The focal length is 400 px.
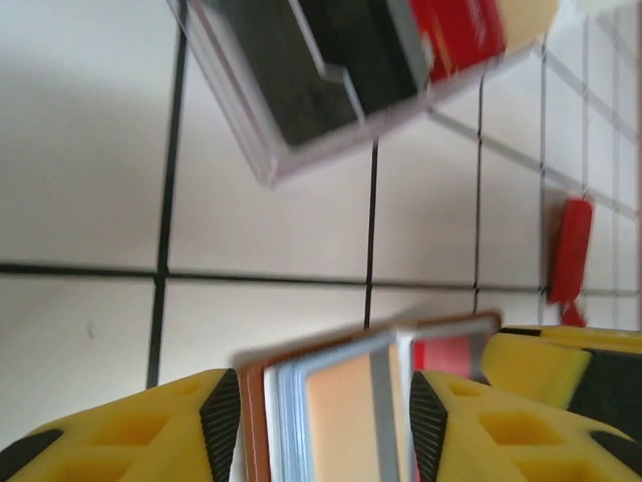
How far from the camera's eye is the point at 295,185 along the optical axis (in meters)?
0.169

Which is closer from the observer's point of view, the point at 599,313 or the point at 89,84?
the point at 89,84

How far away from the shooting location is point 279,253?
0.534 feet

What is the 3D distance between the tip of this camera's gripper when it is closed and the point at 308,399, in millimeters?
67

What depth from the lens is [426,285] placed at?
0.736ft

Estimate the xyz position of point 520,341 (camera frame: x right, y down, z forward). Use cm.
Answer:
(6.9, 3.4, 13.6)

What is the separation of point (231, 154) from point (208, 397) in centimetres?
9.9

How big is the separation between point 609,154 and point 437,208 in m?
0.343

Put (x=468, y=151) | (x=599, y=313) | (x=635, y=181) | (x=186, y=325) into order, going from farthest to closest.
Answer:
1. (x=635, y=181)
2. (x=599, y=313)
3. (x=468, y=151)
4. (x=186, y=325)

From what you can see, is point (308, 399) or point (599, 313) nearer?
point (308, 399)

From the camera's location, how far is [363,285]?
0.193 meters

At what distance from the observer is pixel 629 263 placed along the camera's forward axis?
48.2 centimetres

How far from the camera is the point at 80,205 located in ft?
0.389

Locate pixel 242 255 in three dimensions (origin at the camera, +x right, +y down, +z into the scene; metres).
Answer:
(-0.029, 0.005, 0.152)

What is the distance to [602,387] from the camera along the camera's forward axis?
0.112m

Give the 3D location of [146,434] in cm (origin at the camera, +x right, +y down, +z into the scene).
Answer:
(-3.2, 3.5, 7.2)

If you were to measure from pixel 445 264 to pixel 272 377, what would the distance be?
13.3cm

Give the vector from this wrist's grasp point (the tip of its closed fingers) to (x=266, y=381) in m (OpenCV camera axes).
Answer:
(-0.021, 0.018, 0.055)

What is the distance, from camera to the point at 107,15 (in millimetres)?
124

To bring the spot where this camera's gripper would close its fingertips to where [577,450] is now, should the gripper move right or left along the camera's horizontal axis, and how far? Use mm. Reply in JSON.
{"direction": "right", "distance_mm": 37}

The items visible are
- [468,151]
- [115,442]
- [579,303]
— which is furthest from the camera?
[579,303]

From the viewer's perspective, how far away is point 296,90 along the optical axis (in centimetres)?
15.2

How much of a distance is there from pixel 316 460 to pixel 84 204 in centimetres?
12.8

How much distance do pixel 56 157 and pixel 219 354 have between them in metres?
0.083

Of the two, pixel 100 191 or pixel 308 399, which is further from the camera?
pixel 308 399

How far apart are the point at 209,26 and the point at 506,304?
254 mm

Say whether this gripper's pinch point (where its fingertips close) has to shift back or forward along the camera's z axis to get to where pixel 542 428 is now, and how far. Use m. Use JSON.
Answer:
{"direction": "back", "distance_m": 0.027}
